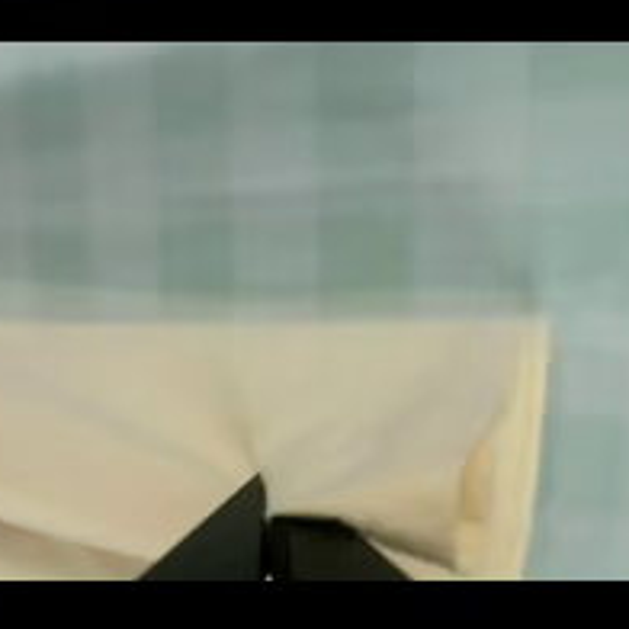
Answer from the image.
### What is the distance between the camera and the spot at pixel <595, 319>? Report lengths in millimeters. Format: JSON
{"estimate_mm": 257}

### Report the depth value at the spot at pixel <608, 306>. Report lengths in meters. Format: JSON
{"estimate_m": 0.255}

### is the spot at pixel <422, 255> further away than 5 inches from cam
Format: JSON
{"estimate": true}

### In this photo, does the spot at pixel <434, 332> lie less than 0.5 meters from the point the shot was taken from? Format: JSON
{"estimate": true}

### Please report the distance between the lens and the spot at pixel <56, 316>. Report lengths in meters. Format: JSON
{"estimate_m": 0.355}

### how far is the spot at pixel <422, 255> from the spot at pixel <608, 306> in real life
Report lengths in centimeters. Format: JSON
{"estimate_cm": 6.5}

